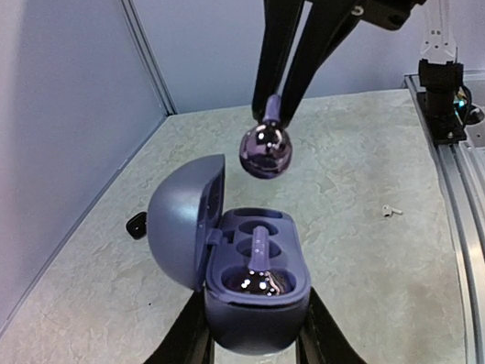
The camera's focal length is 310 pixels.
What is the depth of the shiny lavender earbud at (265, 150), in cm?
9.4
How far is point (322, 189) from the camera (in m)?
0.51
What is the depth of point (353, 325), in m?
0.30
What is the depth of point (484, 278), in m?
0.28
